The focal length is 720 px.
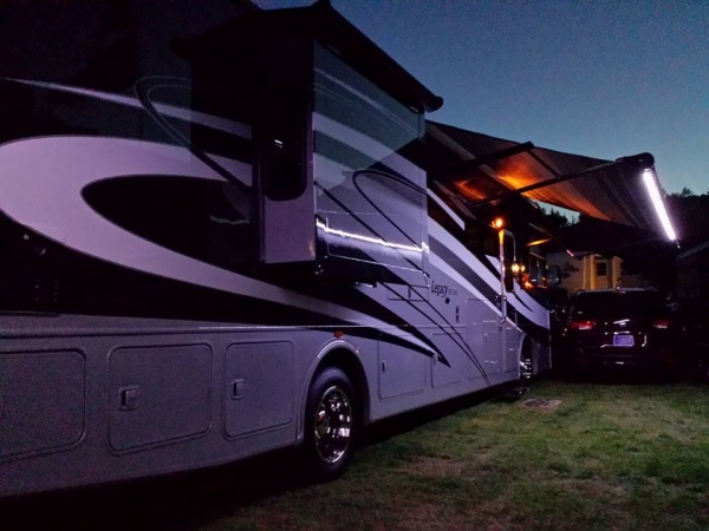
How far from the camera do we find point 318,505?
5.30 meters

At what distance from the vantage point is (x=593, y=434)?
313 inches

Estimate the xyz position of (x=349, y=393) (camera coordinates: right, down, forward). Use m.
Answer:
(-0.05, 1.11, 6.20)

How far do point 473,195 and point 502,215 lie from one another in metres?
0.79

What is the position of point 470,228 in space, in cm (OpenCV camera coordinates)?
(155, -50, 957)

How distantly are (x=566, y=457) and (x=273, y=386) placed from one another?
3.25 meters

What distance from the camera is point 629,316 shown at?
41.3 ft

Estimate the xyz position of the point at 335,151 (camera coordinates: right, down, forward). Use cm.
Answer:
(-15, -89, 563)

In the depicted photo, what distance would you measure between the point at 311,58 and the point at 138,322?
2.49 m

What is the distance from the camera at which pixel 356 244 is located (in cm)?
588

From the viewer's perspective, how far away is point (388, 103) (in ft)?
22.4

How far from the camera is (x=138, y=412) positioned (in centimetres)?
401

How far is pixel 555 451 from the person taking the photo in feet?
23.2

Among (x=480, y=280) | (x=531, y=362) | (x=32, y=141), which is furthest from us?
(x=531, y=362)

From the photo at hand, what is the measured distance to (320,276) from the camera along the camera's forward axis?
5.46 metres

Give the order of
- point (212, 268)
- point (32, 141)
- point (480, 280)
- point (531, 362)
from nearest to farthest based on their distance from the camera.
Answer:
point (32, 141), point (212, 268), point (480, 280), point (531, 362)

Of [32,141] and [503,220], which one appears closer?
[32,141]

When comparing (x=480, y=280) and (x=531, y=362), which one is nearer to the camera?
(x=480, y=280)

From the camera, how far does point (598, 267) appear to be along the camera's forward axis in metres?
36.4

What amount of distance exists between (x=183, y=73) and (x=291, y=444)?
9.02 ft

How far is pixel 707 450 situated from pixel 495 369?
10.7 feet

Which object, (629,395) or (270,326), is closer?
(270,326)

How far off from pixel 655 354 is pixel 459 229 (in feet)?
17.8
